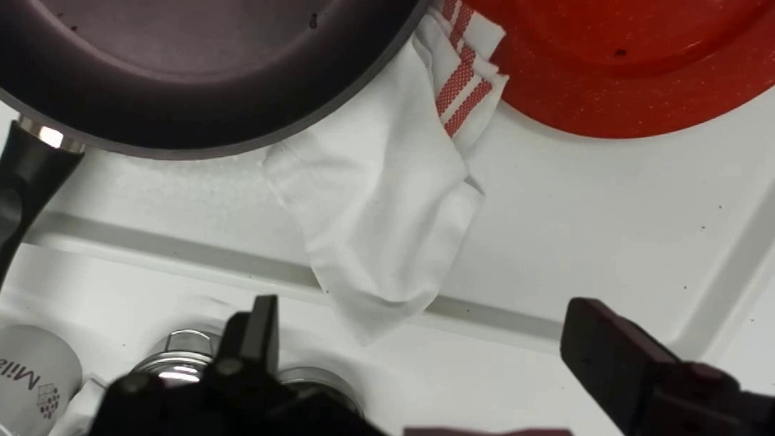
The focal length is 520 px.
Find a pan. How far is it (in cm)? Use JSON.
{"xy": [151, 79], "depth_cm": 33.6}
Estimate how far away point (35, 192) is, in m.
0.313
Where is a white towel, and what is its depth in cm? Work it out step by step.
Pixel: (369, 180)
Opposite edges: (310, 260), (501, 90)
Size in the image = sqrt((501 - 310)^2 + (260 - 90)^2) = 256 px
Real size: about 16.7 cm
Distance = focal length * real size / size in the image = 520 * 16.7 / 256 = 33.9 cm
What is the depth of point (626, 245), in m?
0.382
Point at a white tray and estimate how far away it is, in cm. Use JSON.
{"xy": [621, 221], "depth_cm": 37.5}
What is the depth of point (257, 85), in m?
0.334
